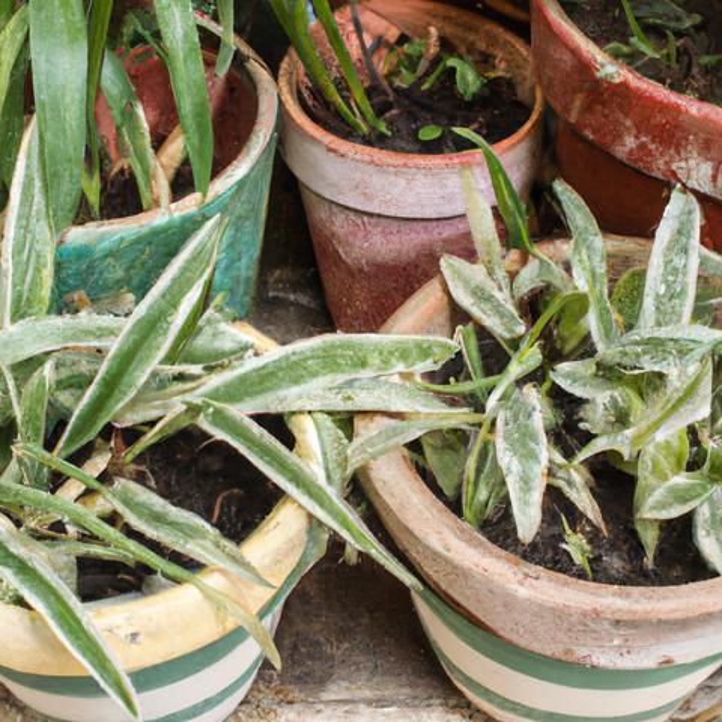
The camera sees the rim of clay pot seen at [230, 170] at a depth of 28.6 inches.
The spider plant leaves seen at [146, 336] has a depth from the camera of 23.7 inches.
The physical width of the spider plant leaves seen at [146, 336] comes out to 1.1 inches.
